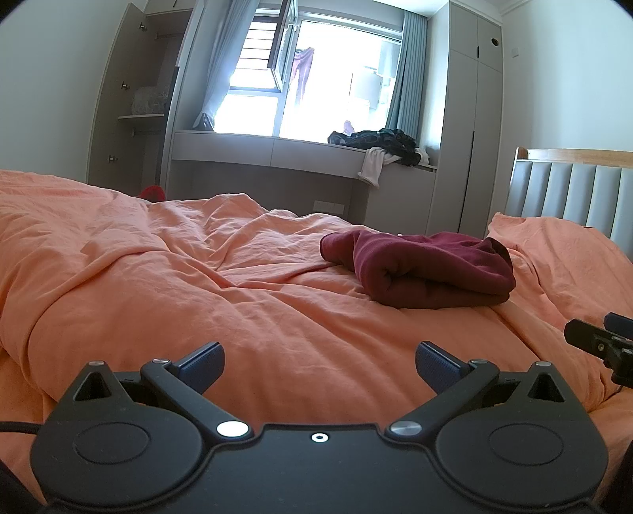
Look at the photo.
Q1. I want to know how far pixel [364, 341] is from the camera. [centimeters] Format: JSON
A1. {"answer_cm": 22.9}

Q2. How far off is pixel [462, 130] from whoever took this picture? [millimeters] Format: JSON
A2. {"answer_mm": 1852}

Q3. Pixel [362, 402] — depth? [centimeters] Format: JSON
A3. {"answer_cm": 16.9}

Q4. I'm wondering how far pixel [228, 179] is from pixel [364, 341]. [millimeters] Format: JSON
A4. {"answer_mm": 2325}

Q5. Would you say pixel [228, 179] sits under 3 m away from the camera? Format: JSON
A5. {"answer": true}

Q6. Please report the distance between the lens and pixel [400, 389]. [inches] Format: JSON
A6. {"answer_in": 7.2}

